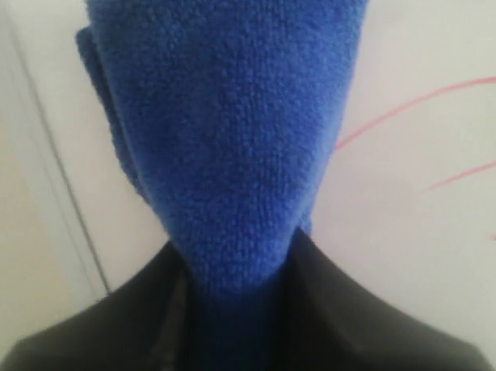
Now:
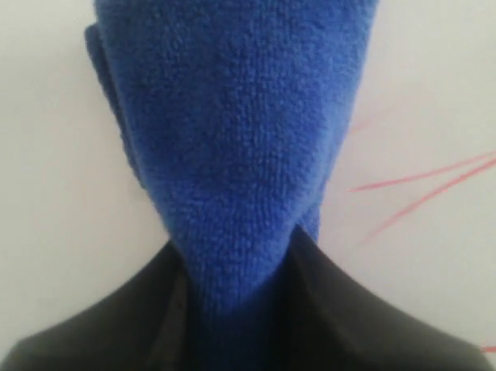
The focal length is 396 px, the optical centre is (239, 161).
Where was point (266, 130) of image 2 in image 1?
moved
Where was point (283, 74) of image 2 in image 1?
moved
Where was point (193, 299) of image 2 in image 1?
moved
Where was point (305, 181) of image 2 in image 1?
moved
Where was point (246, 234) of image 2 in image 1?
moved
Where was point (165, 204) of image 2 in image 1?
moved
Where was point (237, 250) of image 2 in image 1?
moved
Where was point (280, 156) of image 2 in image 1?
moved
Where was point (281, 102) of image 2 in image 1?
moved
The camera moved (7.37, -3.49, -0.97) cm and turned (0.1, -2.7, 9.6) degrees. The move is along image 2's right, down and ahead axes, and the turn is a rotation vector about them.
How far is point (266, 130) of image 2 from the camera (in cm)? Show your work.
Match in image 1: it moved, so can't triangulate
Depth ≈ 8.8 cm
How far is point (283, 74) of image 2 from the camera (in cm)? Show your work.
Match in image 1: it moved, so can't triangulate
Depth ≈ 8.8 cm
